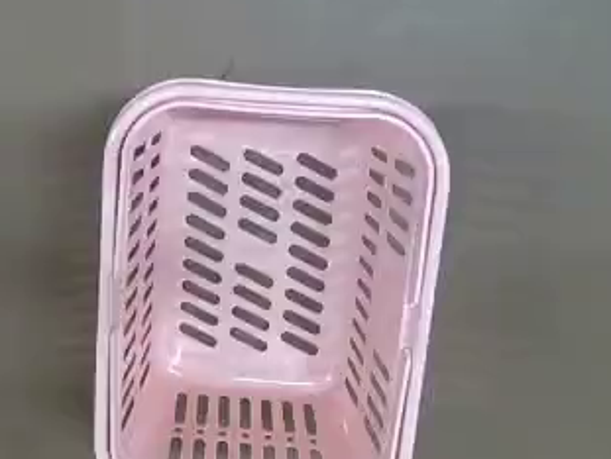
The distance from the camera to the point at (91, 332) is 0.610 m.
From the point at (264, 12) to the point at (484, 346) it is 0.317 m.
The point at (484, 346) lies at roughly 0.641 m from the camera.
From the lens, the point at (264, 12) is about 0.563 m away.
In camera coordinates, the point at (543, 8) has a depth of 0.582 m.
